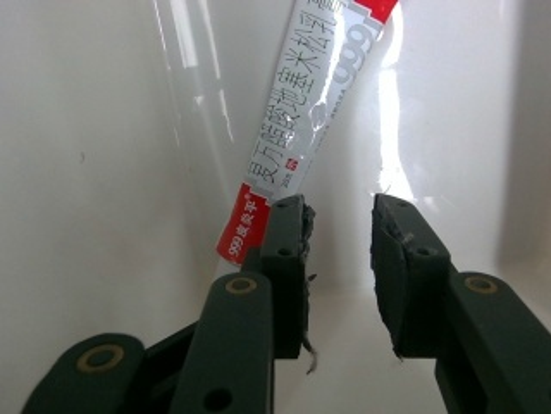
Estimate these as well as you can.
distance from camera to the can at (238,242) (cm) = can not visible
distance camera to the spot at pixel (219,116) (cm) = 14
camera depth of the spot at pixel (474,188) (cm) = 15
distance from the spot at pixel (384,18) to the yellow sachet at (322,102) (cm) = yellow sachet not visible
